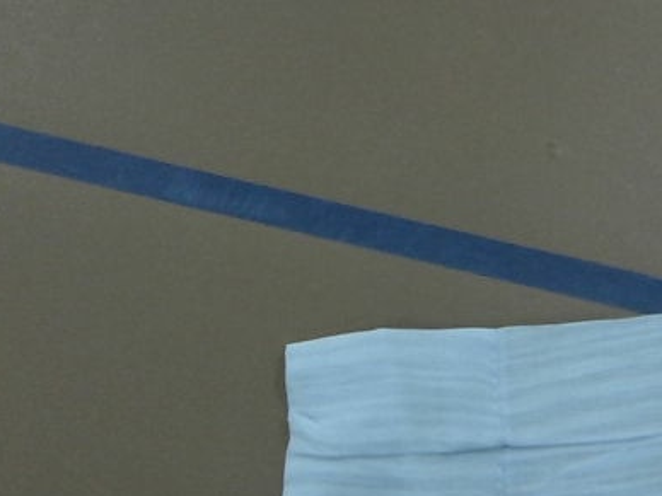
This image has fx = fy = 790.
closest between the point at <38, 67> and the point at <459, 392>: the point at <459, 392>
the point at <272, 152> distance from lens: 19.8 cm
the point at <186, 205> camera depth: 19.3 cm
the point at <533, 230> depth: 19.2 cm
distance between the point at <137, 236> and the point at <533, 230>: 9.5 cm
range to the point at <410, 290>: 18.7 cm
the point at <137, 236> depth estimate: 19.0 cm
